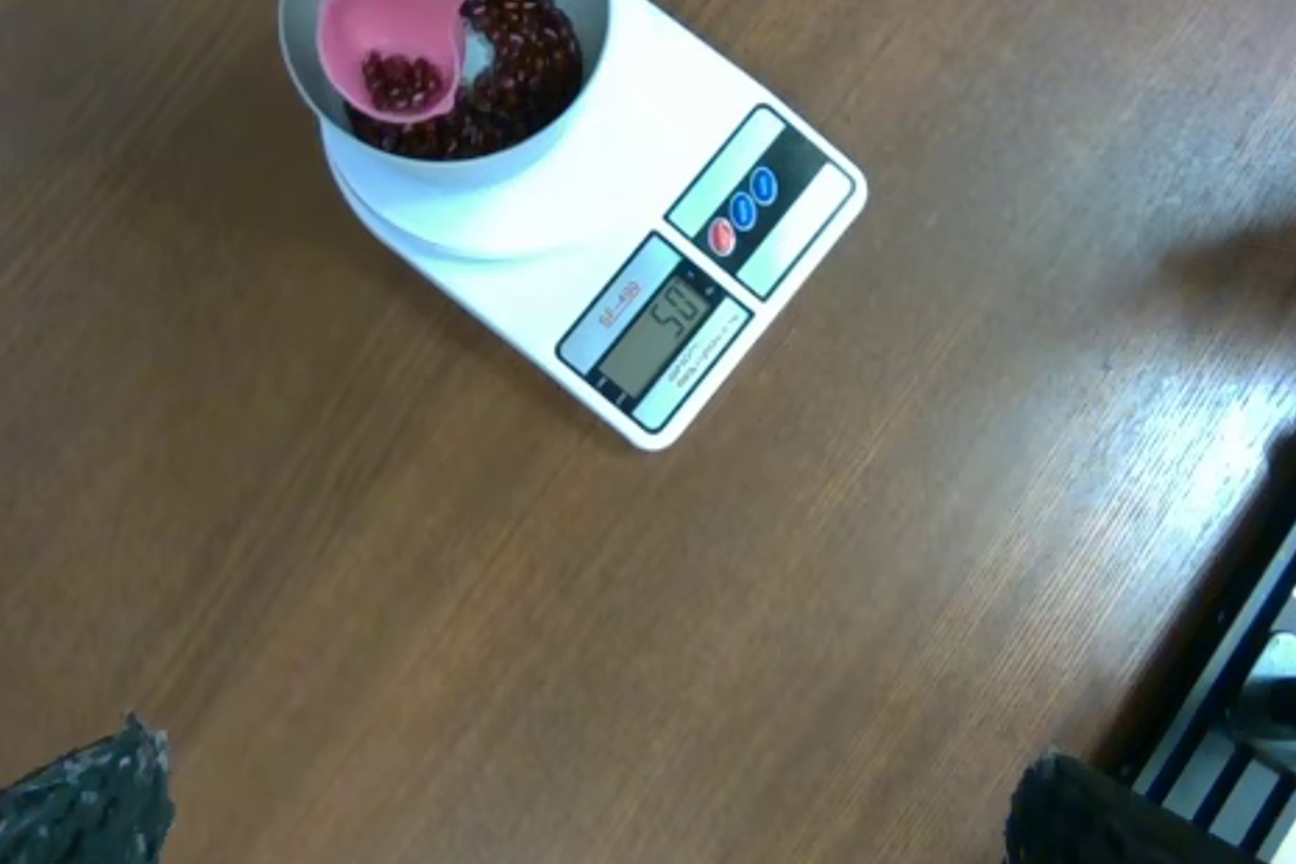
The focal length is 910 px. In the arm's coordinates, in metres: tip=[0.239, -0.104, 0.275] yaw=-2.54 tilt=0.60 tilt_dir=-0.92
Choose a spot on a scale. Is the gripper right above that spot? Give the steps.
Scale: at (631, 255)
Spot straight below the gripper: (619, 650)
Offset right in the image ~ 0.004 m
Offset up in the image ~ 0.163 m
Image right, in the arm's axes = (cos(yaw), sin(yaw)) = (cos(-2.54), sin(-2.54)) = (-0.824, -0.566)
Image up, in the arm's axes = (-sin(yaw), cos(yaw)) = (0.566, -0.824)
Move = offset right * image right + offset up * image up = 0.004 * (-0.824, -0.566) + 0.163 * (0.566, -0.824) = (0.089, -0.137) m
Goal = tip + move = (0.239, -0.104) + (0.089, -0.137) = (0.328, -0.241) m
Length of the move = sqrt(0.089**2 + (-0.137)**2) = 0.163 m
Lined up (within 0.02 m)? 0.163 >= 0.02, so no
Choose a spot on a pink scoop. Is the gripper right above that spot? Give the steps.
Pink scoop: at (374, 23)
Spot straight below the gripper: (619, 650)
Offset right in the image ~ -0.095 m
Offset up in the image ~ 0.239 m
Image right, in the arm's axes = (cos(yaw), sin(yaw)) = (cos(-2.54), sin(-2.54)) = (-0.824, -0.566)
Image up, in the arm's axes = (-sin(yaw), cos(yaw)) = (0.566, -0.824)
Move = offset right * image right + offset up * image up = -0.095 * (-0.824, -0.566) + 0.239 * (0.566, -0.824) = (0.214, -0.143) m
Goal = tip + move = (0.239, -0.104) + (0.214, -0.143) = (0.453, -0.247) m
Length of the move = sqrt(0.214**2 + (-0.143)**2) = 0.257 m
Lined up (within 0.02 m)? 0.257 >= 0.02, so no
